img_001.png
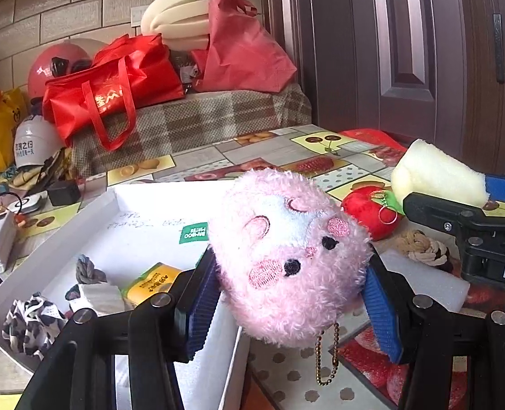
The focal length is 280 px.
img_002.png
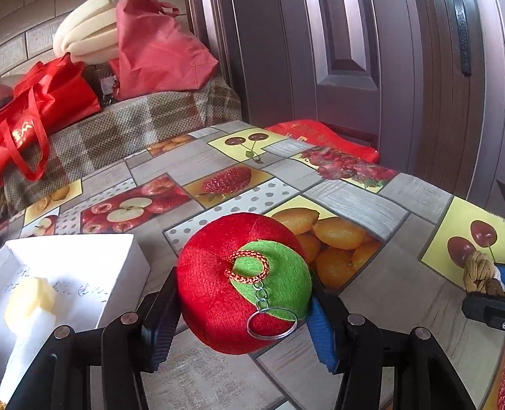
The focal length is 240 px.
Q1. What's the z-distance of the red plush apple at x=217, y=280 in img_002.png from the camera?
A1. 8.6 cm

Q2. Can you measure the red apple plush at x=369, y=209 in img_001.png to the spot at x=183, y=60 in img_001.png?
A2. 83.4 cm

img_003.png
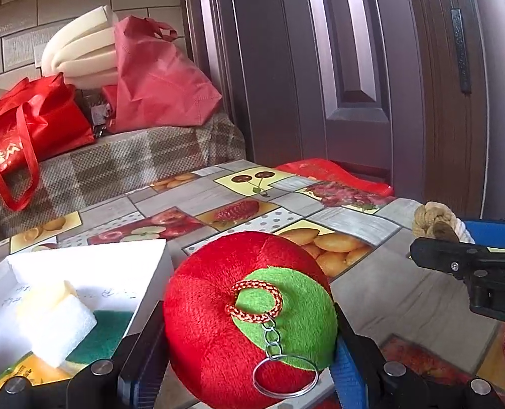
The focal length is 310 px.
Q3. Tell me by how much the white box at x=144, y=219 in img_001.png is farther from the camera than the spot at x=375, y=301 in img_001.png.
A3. 29.0 cm

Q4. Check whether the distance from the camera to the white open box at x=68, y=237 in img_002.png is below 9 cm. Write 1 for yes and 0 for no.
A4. 0

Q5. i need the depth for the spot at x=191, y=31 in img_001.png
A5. 72.3 cm

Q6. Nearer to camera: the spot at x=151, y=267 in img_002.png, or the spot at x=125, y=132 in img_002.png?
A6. the spot at x=151, y=267 in img_002.png

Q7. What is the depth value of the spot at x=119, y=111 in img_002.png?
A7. 51.1 cm

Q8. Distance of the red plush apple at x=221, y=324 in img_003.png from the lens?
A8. 8.3 cm

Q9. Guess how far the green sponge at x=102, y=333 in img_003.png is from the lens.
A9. 19.2 cm

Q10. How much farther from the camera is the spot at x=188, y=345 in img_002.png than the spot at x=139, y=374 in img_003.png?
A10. 7.3 cm

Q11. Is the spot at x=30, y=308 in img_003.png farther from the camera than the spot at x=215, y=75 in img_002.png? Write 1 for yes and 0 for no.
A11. 0

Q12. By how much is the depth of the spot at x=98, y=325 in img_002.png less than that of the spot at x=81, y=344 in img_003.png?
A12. 6.7 cm

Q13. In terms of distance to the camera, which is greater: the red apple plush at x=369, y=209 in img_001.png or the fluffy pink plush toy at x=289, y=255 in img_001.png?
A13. the red apple plush

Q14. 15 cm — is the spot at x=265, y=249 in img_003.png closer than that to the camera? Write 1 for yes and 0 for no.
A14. 1

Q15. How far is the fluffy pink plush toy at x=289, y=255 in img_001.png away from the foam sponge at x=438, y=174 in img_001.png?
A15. 12.5 cm

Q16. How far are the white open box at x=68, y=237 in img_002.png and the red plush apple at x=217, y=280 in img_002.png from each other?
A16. 19.9 cm

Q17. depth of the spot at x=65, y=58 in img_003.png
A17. 63.8 cm

